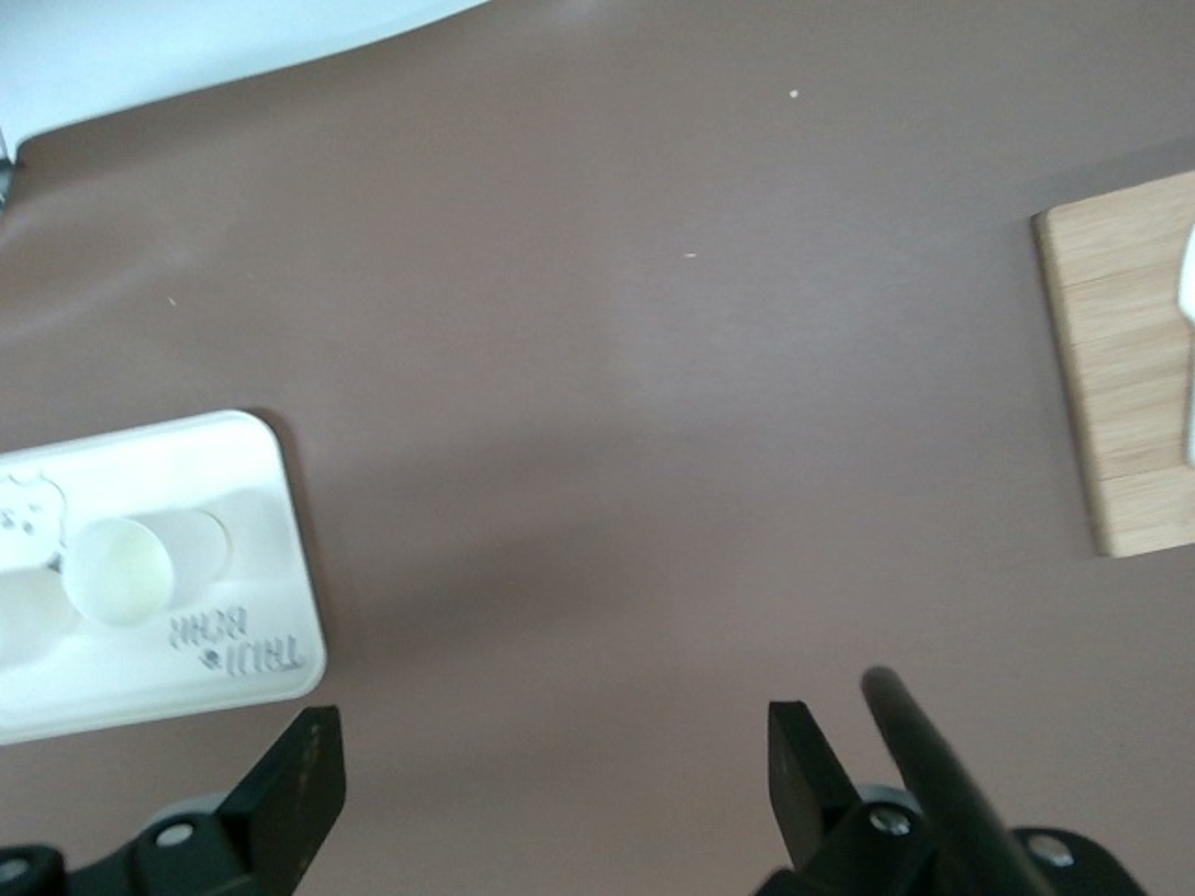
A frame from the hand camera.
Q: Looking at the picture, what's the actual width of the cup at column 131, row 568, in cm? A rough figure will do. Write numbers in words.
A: Seven centimetres
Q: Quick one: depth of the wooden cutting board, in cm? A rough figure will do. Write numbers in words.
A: Forty-six centimetres
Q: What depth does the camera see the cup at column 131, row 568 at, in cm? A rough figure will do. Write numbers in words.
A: Forty-seven centimetres
